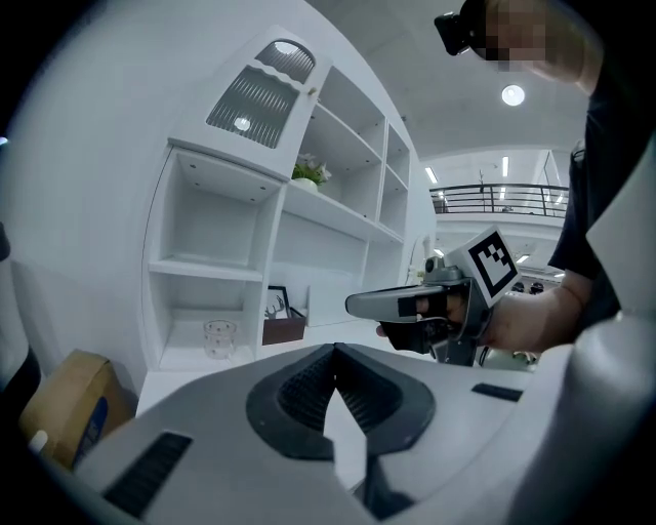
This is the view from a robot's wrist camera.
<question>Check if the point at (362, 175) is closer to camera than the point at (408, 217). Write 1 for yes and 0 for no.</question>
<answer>1</answer>
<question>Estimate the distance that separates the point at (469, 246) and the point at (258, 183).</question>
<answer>I'd say 43.3 centimetres.</answer>
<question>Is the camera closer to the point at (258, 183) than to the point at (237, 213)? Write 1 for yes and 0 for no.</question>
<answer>1</answer>
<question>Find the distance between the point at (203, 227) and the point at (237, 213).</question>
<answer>About 12.7 centimetres apart.</answer>
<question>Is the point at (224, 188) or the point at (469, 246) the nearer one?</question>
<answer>The point at (469, 246) is nearer.</answer>
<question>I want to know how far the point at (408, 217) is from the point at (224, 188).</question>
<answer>Straight line: 89.2 centimetres.</answer>
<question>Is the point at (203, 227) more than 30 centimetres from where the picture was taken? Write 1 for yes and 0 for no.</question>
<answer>1</answer>
